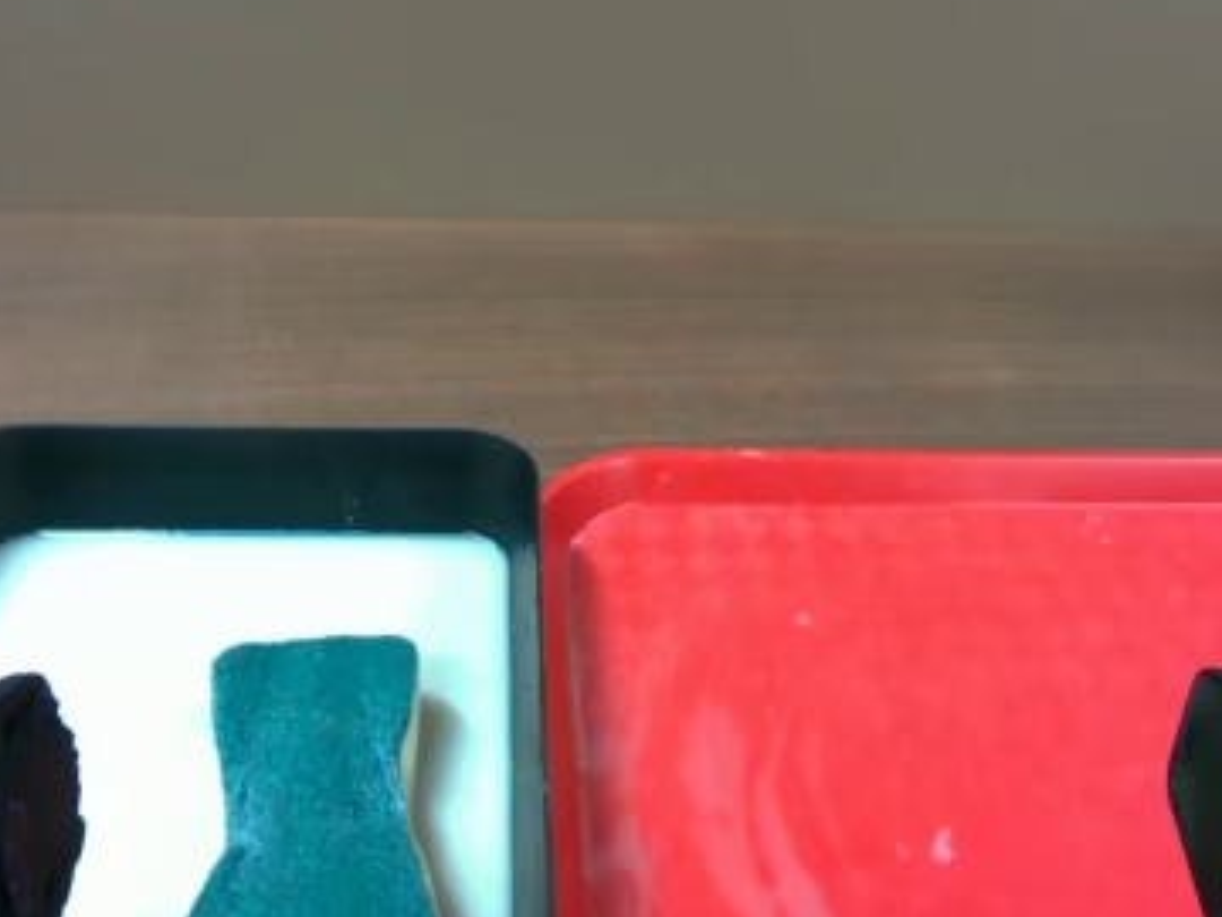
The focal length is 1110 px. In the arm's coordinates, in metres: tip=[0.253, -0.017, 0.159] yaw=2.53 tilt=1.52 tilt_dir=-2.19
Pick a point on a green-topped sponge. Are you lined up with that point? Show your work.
Green-topped sponge: pixel (320, 877)
Spot straight below the gripper: below the image
Error right in the image: about -0.054 m
Error up in the image: about 0.083 m
Image right, in the arm's axes = (cos(yaw), sin(yaw)) = (cos(2.53), sin(2.53)) = (-0.819, 0.574)
Image up, in the arm's axes = (-sin(yaw), cos(yaw)) = (-0.574, -0.819)
Move = error right * image right + error up * image up = -0.054 * (-0.819, 0.574) + 0.083 * (-0.574, -0.819) = (-0.003, -0.099) m
Target = tip + move = (0.253, -0.017) + (-0.003, -0.099) = (0.250, -0.116) m
Length of the move = sqrt((-0.003)^2 + (-0.099)^2) = 0.099 m
Lined up (within 0.02 m)? 0.099 >= 0.02, so no
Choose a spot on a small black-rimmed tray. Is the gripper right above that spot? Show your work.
Small black-rimmed tray: pixel (86, 555)
Spot straight below the gripper: below the image
Error right in the image: about -0.161 m
Error up in the image: about 0.207 m
Image right, in the arm's axes = (cos(yaw), sin(yaw)) = (cos(2.53), sin(2.53)) = (-0.819, 0.574)
Image up, in the arm's axes = (-sin(yaw), cos(yaw)) = (-0.574, -0.819)
Move = error right * image right + error up * image up = -0.161 * (-0.819, 0.574) + 0.207 * (-0.574, -0.819) = (0.013, -0.262) m
Target = tip + move = (0.253, -0.017) + (0.013, -0.262) = (0.266, -0.279) m
Length of the move = sqrt(0.013^2 + (-0.262)^2) = 0.262 m
Lined up (within 0.02 m)? 0.262 >= 0.02, so no
